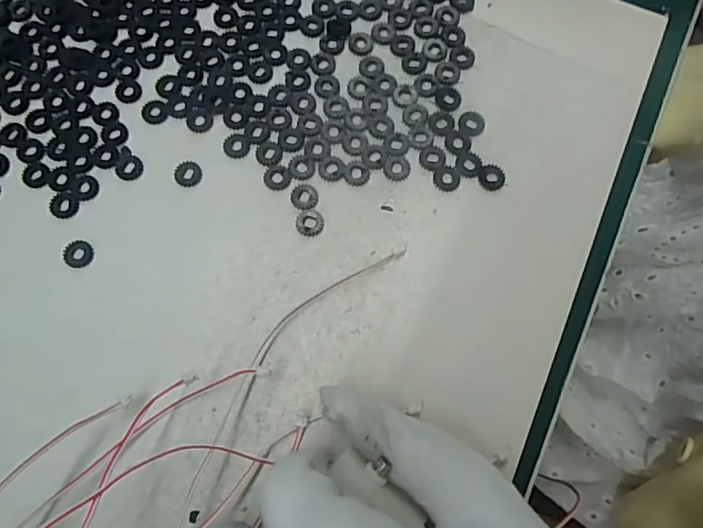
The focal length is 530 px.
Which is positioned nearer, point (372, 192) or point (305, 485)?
point (305, 485)

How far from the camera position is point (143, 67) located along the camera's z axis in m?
0.225

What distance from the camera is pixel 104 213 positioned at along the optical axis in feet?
0.685

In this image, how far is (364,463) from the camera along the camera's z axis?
16.4cm

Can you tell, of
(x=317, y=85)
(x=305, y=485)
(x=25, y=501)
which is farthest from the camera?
(x=317, y=85)

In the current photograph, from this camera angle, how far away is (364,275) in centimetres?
20.3

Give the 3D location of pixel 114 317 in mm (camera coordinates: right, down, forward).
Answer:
(-89, 20, 198)

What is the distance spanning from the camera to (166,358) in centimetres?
19.5

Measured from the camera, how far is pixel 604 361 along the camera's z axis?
0.986ft

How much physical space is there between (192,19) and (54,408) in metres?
0.167

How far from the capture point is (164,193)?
211 millimetres

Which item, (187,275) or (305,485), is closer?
(305,485)

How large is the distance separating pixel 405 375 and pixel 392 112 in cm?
10.7

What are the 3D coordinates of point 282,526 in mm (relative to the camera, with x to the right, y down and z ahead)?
(-18, 70, 141)

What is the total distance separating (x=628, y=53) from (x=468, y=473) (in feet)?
0.617

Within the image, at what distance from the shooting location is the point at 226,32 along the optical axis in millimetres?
229

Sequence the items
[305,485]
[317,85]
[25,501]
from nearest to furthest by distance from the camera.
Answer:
1. [305,485]
2. [25,501]
3. [317,85]

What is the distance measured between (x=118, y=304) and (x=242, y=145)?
7.8 cm

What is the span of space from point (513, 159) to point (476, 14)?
0.070 meters

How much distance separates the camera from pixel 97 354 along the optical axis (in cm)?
19.5

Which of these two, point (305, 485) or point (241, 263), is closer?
point (305, 485)

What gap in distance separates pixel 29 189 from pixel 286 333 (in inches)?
4.63

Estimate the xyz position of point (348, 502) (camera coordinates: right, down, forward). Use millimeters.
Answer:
(-1, 64, 143)
